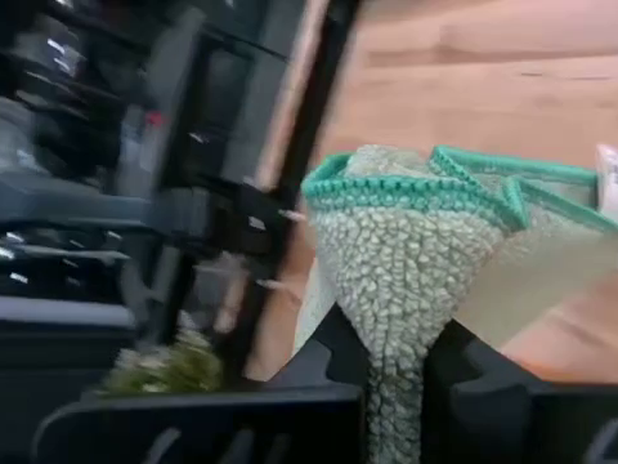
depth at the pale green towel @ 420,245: 3 inches.
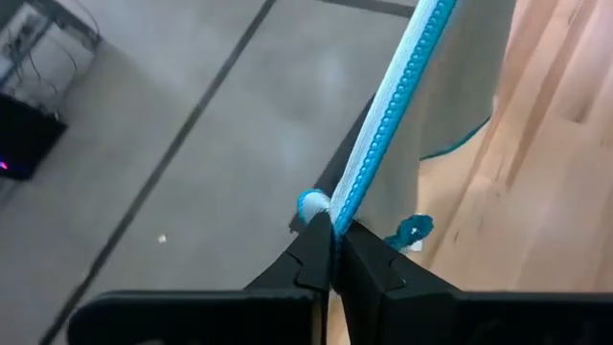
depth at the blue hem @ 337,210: 4 inches.
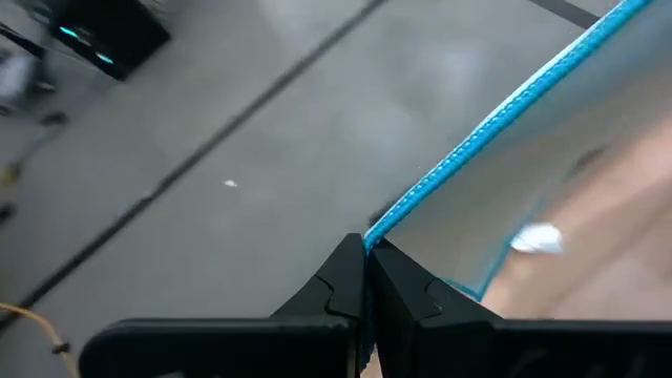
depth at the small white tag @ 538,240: 16 inches.
